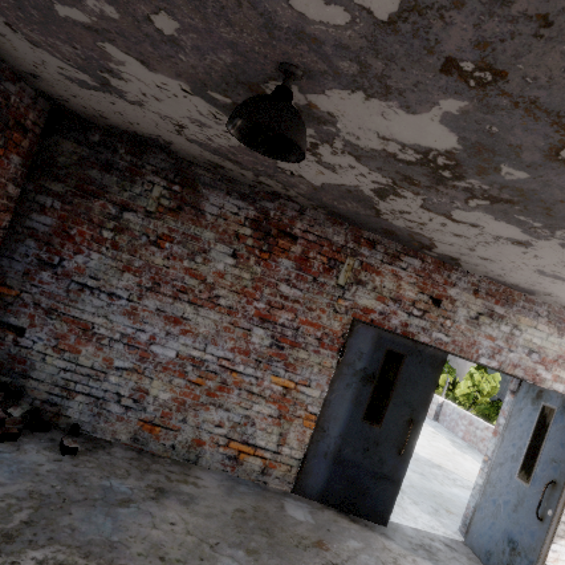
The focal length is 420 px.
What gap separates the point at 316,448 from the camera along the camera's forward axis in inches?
191

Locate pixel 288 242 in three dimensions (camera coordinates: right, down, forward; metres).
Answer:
(0.09, -0.44, 4.93)

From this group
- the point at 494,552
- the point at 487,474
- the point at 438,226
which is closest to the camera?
the point at 438,226

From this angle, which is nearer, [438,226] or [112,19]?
[112,19]

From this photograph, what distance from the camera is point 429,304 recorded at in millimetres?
5002

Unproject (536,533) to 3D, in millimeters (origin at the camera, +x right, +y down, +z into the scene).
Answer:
(2599, 2571, 3925)

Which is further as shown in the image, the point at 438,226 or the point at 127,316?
the point at 127,316

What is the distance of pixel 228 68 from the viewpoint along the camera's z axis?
8.29 feet

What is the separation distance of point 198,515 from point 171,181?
3.42 meters

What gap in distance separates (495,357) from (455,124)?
12.5 feet

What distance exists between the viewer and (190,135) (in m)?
4.02

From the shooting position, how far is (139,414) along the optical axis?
15.7 ft

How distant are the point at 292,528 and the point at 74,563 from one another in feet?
6.59

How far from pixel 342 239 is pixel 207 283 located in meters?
1.63

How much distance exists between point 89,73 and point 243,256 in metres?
2.16

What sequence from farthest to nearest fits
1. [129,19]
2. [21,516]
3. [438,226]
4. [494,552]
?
[494,552], [438,226], [21,516], [129,19]

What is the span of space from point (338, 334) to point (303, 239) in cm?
119

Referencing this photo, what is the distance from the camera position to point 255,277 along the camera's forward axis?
16.1ft

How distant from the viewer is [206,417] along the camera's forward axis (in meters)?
4.81

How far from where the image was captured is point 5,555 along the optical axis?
268 centimetres

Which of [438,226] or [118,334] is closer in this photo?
[438,226]

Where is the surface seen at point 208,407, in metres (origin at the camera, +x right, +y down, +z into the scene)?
(-0.82, 1.44, 4.81)

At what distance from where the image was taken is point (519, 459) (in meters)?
4.55
